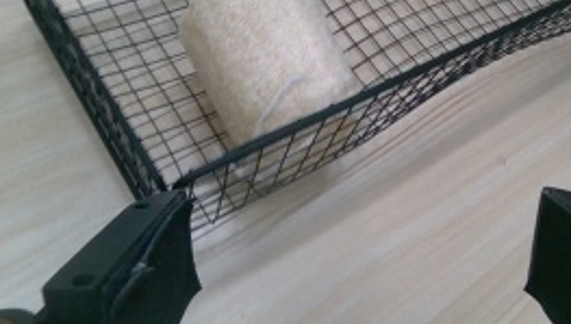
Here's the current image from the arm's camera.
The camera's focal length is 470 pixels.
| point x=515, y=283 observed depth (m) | 0.239 |
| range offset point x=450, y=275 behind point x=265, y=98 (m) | 0.051 |
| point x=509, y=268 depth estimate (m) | 0.242 |
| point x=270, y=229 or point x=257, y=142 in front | point x=257, y=142 |
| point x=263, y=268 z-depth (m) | 0.216 |
